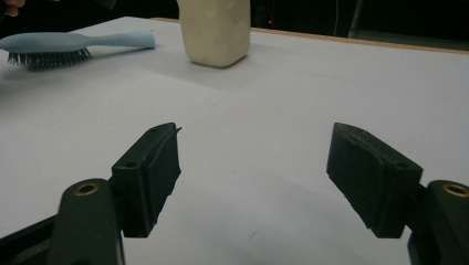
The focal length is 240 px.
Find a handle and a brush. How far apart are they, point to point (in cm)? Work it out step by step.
Handle: pixel (141, 39), depth ≈ 41.1 cm
Brush: pixel (41, 50), depth ≈ 35.5 cm
Offset across the image ≈ 13.3 cm
Depth offset = 41.1 − 35.5 = 5.6 cm
Total distance = √(offset across the image² + depth offset²) = √(13.3² + 5.6²) = 14.4 cm
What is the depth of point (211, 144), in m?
0.212
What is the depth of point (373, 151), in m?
0.076
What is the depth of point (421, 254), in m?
0.064
